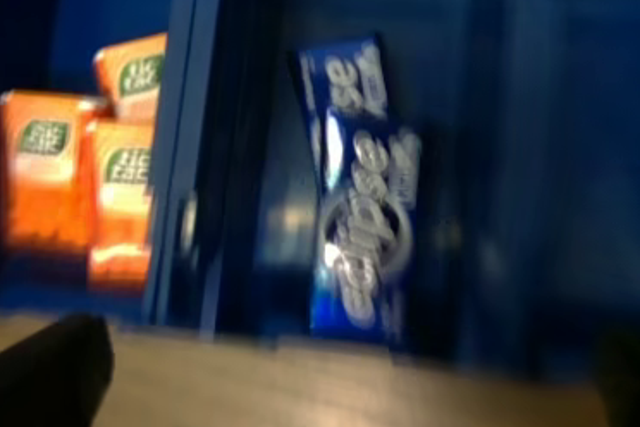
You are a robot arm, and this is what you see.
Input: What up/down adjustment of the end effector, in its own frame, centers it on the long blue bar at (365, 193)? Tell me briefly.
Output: Move 1.2 in down.
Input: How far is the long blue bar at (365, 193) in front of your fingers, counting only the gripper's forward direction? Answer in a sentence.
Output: Only counting the approach direction, the long blue bar at (365, 193) is forward of the fingertip plane by 3.5 in.
